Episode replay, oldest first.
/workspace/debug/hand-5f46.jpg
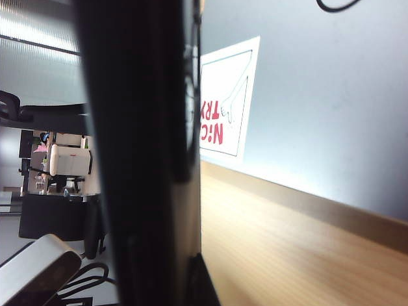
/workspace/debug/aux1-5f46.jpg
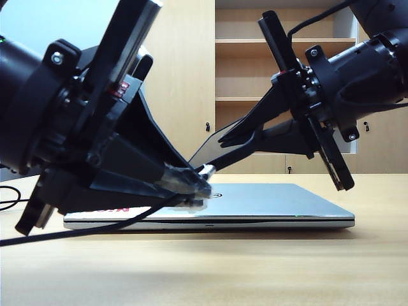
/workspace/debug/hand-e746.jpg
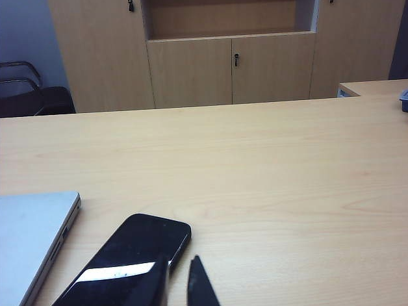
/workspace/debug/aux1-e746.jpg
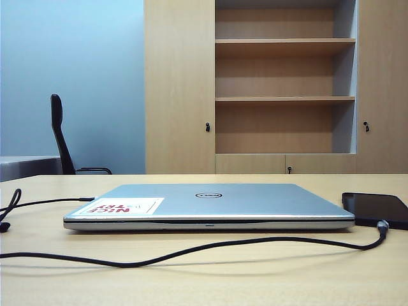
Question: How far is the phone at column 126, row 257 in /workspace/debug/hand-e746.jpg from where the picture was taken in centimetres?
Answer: 29.2cm

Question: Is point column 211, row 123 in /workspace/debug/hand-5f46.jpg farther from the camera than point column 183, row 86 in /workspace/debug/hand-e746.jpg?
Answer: No

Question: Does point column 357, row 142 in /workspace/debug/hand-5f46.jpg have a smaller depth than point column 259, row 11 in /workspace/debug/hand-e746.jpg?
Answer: Yes

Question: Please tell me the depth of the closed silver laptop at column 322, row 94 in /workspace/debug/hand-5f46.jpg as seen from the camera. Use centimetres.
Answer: 15.1cm

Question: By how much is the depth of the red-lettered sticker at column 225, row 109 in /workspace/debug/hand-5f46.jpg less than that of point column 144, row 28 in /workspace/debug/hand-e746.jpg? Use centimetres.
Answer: 150.1cm

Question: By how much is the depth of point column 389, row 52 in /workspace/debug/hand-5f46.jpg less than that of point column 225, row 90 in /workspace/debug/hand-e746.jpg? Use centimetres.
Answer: 178.8cm

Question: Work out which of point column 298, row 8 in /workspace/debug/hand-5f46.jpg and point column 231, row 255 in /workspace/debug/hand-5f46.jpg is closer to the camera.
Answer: Point column 298, row 8 in /workspace/debug/hand-5f46.jpg

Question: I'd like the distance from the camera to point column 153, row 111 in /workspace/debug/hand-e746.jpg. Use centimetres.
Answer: 71.3cm

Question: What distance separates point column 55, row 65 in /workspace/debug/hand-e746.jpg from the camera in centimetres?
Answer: 225.1cm

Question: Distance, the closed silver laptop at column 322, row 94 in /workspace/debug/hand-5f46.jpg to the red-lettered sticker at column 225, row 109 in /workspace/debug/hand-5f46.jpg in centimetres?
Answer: 9.3cm

